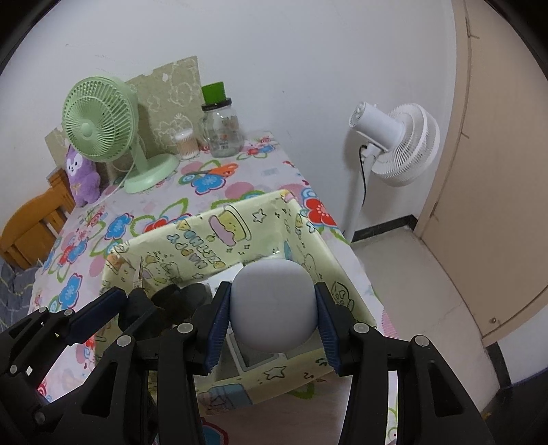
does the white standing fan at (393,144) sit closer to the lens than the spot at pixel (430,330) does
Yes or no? yes
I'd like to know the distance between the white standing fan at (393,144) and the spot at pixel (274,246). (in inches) 20.3 in
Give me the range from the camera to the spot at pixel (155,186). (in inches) 17.3 in
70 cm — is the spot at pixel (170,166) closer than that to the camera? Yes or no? yes
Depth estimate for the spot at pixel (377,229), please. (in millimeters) 1147 mm
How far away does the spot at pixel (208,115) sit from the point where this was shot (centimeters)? 41.4 cm
